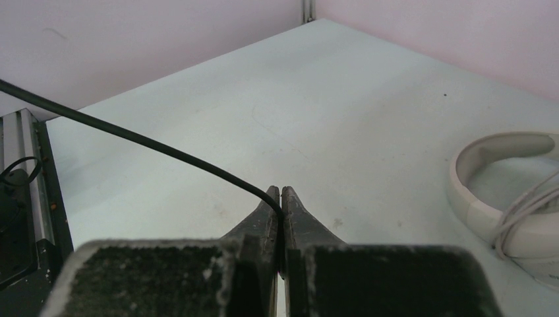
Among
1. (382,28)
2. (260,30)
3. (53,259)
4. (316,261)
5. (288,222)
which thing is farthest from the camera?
(260,30)

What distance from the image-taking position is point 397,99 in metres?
0.50

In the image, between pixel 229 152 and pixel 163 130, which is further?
pixel 163 130

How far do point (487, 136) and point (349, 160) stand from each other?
173 millimetres

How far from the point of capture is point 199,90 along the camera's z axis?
22.37 inches

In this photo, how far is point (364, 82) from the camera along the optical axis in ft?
1.78

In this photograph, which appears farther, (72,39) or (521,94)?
(72,39)

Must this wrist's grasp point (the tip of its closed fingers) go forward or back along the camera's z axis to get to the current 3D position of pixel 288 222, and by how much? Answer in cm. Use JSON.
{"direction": "back", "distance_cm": 5.4}

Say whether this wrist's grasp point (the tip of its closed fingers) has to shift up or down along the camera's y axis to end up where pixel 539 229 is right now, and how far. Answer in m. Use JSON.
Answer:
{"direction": "down", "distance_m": 0.043}

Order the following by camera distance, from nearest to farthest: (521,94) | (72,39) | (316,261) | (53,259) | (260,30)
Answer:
(316,261) < (53,259) < (521,94) < (72,39) < (260,30)

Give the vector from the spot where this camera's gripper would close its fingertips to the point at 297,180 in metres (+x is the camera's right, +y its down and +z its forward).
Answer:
(0.022, 0.012, 0.237)

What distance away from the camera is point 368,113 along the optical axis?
0.48m

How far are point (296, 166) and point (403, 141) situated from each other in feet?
0.55

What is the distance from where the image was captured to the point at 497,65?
50.7 cm

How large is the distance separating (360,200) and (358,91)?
0.817 feet

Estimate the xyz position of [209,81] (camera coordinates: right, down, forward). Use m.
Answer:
(-0.150, -0.161, 0.591)

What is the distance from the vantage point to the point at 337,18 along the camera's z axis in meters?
0.76

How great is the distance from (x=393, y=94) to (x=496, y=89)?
17.9 cm

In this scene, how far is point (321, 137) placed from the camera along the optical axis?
44.4 centimetres

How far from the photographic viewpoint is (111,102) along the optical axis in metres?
0.56

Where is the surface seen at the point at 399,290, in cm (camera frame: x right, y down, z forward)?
(1.3, 1.4, 3.1)

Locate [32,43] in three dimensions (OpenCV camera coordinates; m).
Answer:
(-0.461, -0.214, 0.520)

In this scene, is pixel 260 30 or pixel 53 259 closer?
pixel 53 259

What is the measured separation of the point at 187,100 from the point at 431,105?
0.44 m

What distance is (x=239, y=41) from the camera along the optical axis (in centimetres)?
76.5

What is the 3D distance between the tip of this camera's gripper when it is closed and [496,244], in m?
0.24

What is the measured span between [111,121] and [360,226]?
18.37 inches
